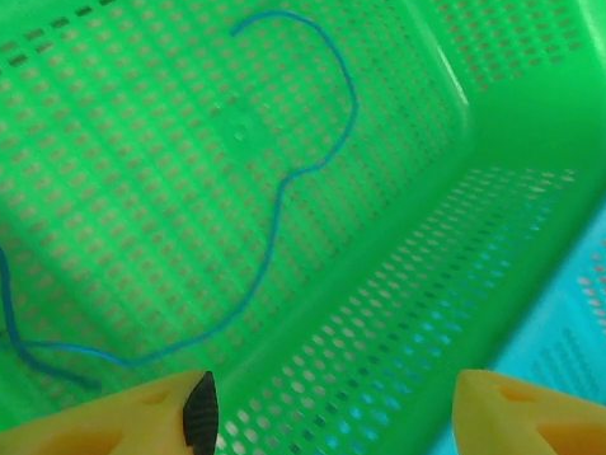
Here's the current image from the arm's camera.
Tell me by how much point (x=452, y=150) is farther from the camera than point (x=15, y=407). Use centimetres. 12.5
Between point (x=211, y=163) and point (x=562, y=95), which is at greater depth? point (x=562, y=95)
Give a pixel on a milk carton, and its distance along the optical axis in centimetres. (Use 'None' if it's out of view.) None
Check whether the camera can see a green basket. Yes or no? yes
